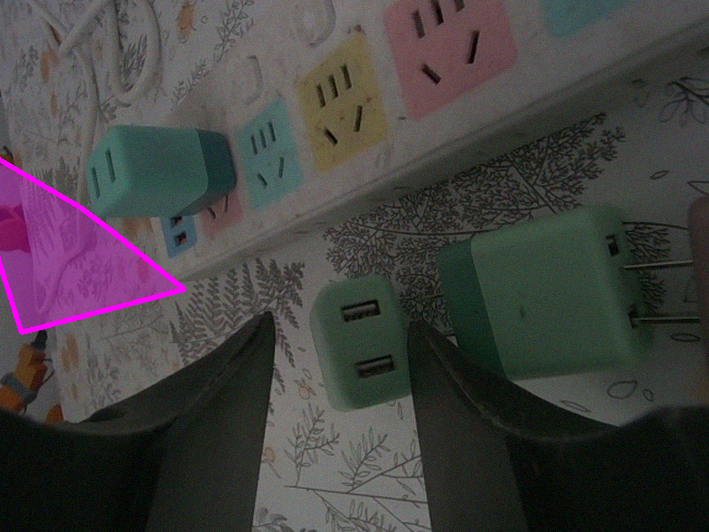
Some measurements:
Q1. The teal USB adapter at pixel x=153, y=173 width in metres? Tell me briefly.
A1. 0.06 m or so.

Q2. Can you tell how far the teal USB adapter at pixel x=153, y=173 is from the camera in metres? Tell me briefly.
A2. Depth: 0.18 m.

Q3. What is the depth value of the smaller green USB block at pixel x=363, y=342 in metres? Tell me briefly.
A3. That's 0.15 m.

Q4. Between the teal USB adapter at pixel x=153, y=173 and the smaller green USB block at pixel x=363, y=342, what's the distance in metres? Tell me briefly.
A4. That's roughly 0.10 m.

